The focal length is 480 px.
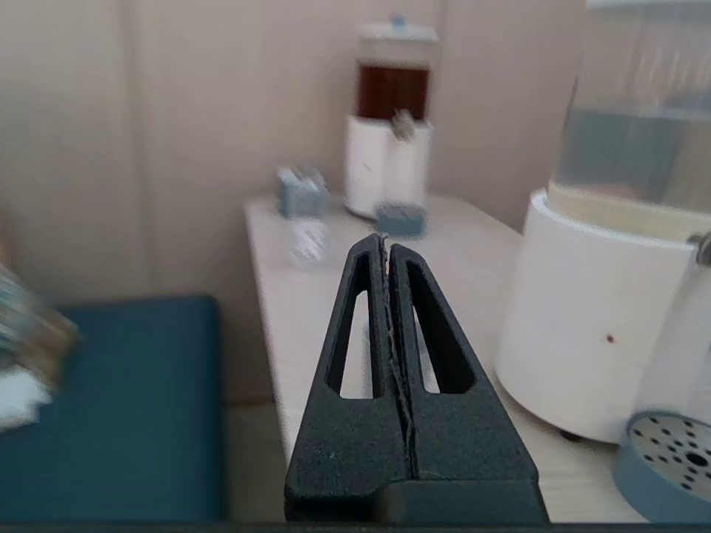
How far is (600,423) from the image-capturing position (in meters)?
0.503

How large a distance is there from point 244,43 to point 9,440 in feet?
3.333

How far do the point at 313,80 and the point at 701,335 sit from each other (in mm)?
1113

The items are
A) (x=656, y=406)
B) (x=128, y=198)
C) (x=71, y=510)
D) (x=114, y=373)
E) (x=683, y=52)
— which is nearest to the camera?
(x=683, y=52)

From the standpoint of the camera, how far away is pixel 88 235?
1281 millimetres

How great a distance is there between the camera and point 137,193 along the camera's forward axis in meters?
1.280

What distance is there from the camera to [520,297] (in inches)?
21.29

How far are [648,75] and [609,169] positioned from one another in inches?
3.24

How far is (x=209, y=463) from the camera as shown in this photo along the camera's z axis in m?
0.819

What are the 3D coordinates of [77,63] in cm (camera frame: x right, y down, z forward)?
(-65.2, -47.6, 110.5)

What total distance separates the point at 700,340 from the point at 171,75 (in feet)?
3.933

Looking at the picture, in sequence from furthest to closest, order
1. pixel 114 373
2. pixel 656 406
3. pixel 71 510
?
pixel 114 373, pixel 71 510, pixel 656 406

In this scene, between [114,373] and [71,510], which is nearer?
[71,510]

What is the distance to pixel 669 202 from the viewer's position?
436 mm

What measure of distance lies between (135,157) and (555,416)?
3.793ft

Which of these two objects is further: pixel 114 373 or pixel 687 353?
pixel 114 373

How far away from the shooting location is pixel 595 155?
0.457m

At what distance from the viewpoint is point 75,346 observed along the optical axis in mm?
1100

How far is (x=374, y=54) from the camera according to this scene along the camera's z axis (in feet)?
3.900

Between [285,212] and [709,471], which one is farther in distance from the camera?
[285,212]

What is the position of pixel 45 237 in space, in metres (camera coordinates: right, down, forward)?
(-0.823, -0.077, 1.244)

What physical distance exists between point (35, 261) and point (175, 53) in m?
0.666

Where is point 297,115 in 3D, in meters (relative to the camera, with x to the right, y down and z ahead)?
(-0.163, -0.417, 1.340)
